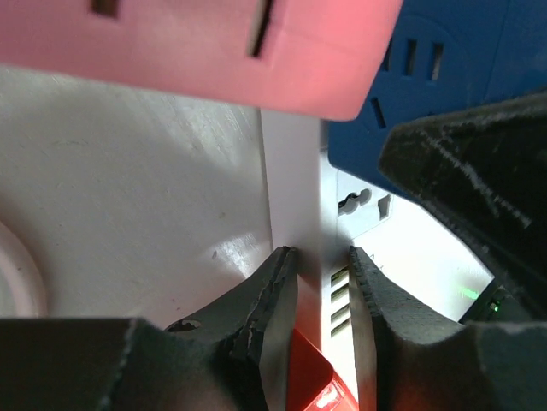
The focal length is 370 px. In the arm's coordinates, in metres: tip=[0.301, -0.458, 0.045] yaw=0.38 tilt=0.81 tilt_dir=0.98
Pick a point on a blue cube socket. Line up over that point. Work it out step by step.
Blue cube socket: pixel (488, 60)
Where the gripper would land: (320, 251)
Error right in the picture ≈ -0.001 m
Error up in the picture ≈ 0.076 m
Picture right, in the arm's axes = (cos(yaw), sin(yaw)) = (cos(0.38), sin(0.38)) = (0.929, 0.371)
Picture up, in the arm's axes = (-sin(yaw), cos(yaw)) = (-0.371, 0.929)
Move = error right × picture right + error up × picture up = -0.001 × (0.929, 0.371) + 0.076 × (-0.371, 0.929) = (-0.029, 0.070) m
Target = tip + move = (0.301, -0.458) + (-0.029, 0.070) = (0.272, -0.388) m
Distance to move = √((-0.029)² + 0.070²) = 0.076 m
Already lined up (within 0.02 m)? 0.076 ≥ 0.02, so no
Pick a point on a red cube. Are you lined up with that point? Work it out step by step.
Red cube: pixel (314, 389)
Where the gripper would land: (320, 251)
Error right in the picture ≈ -0.027 m
Error up in the picture ≈ -0.032 m
Picture right, in the arm's axes = (cos(yaw), sin(yaw)) = (cos(0.38), sin(0.38)) = (0.929, 0.371)
Picture up, in the arm's axes = (-sin(yaw), cos(yaw)) = (-0.371, 0.929)
Move = error right × picture right + error up × picture up = -0.027 × (0.929, 0.371) + (-0.032) × (-0.371, 0.929) = (-0.013, -0.040) m
Target = tip + move = (0.301, -0.458) + (-0.013, -0.040) = (0.288, -0.498) m
Distance to move = √((-0.013)² + (-0.040)²) = 0.042 m
Lined up (within 0.02 m)? 0.042 ≥ 0.02, so no
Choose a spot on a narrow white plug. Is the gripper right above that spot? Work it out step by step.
Narrow white plug: pixel (300, 205)
Where the gripper would land: (320, 251)
Error right in the picture ≈ -0.010 m
Error up in the picture ≈ 0.023 m
Picture right, in the arm's axes = (cos(yaw), sin(yaw)) = (cos(0.38), sin(0.38)) = (0.929, 0.371)
Picture up, in the arm's axes = (-sin(yaw), cos(yaw)) = (-0.371, 0.929)
Move = error right × picture right + error up × picture up = -0.010 × (0.929, 0.371) + 0.023 × (-0.371, 0.929) = (-0.018, 0.018) m
Target = tip + move = (0.301, -0.458) + (-0.018, 0.018) = (0.283, -0.440) m
Distance to move = √((-0.018)² + 0.018²) = 0.025 m
Lined up (within 0.02 m)? 0.025 ≥ 0.02, so no
